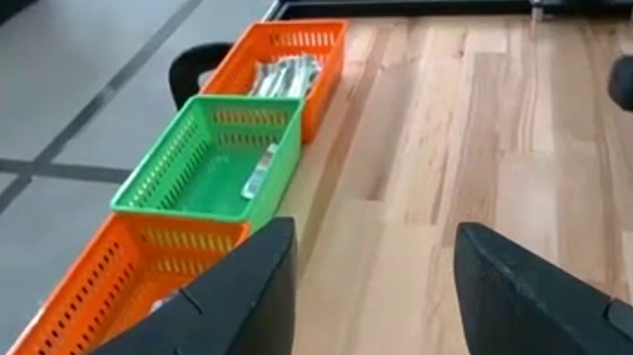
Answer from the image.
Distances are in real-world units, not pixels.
From the spot at <424, 199> to the spot at <112, 17> it is 2973mm.
In terms of distance to the camera, between the spot at <493, 30> and the spot at <422, 210> the larger belongs to the spot at <493, 30>.
Of the spot at <424, 199> and the spot at <555, 308>, the more distant from the viewpoint is the spot at <424, 199>.
Relative to the spot at <586, 215>, the spot at <61, 121> is further back by 1919mm.
